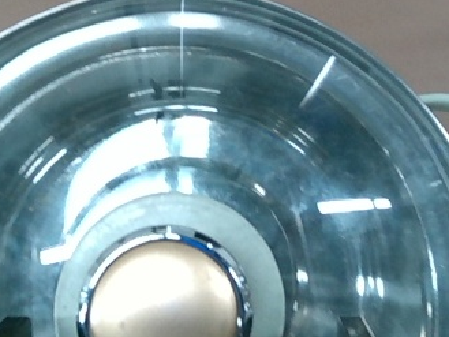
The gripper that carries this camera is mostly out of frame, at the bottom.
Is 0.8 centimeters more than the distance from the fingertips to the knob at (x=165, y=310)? no
